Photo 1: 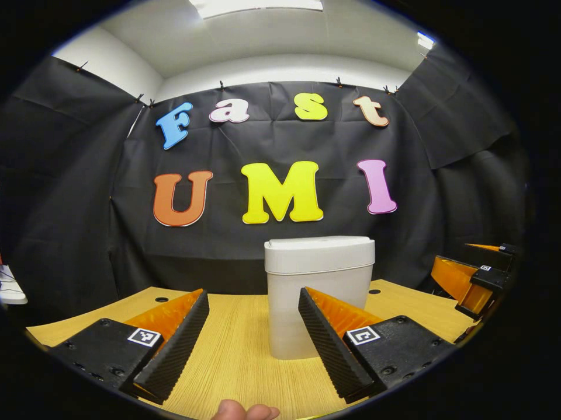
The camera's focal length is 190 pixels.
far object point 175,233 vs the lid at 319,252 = point 175,233
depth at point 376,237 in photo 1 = 29.6 inches
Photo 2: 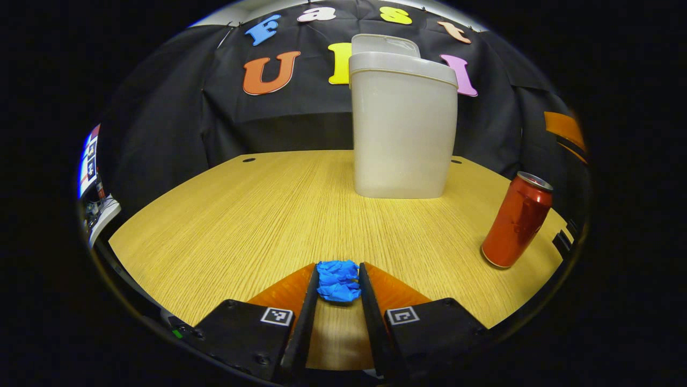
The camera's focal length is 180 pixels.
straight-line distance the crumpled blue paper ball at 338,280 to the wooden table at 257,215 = 7.0 inches
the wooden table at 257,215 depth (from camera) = 9.5 inches
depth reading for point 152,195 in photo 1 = 28.6 inches
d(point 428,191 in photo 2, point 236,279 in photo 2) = 12.7 inches
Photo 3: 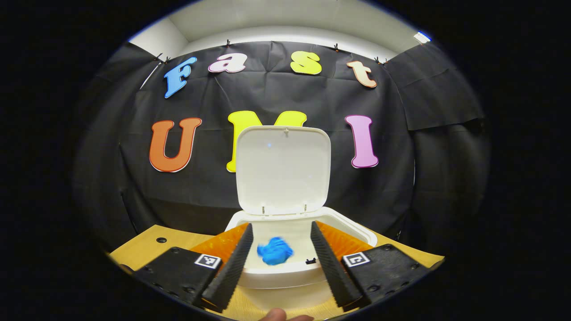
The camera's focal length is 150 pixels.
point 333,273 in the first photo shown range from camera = 10.2 inches
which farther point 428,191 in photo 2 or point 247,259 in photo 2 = point 428,191 in photo 2
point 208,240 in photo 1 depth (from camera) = 27.0 inches
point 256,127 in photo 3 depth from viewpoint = 9.7 inches
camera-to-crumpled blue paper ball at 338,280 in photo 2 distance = 4.9 inches
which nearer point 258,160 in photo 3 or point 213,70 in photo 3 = point 258,160 in photo 3
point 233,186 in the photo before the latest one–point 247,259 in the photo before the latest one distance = 10.0 inches
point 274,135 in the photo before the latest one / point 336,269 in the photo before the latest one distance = 26.8 inches
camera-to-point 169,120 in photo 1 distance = 32.4 inches
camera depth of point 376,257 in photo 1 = 29.1 inches
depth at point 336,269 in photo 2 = 5.3 inches
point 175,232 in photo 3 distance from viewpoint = 16.8 inches
